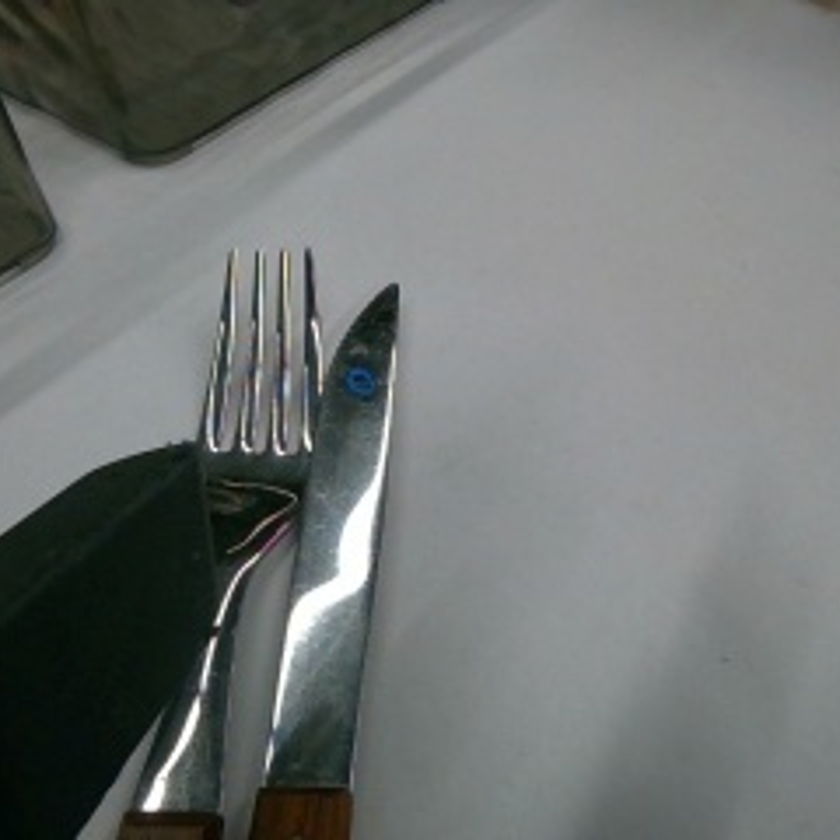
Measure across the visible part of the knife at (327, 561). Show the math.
Real size ≈ 1.3 cm
Edges: (297, 557), (373, 569)
Apparent size = √((373 − 297)² + (569 − 557)²) = 77 px
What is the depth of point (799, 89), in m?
0.262
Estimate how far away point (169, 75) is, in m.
0.190
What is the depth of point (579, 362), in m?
0.174
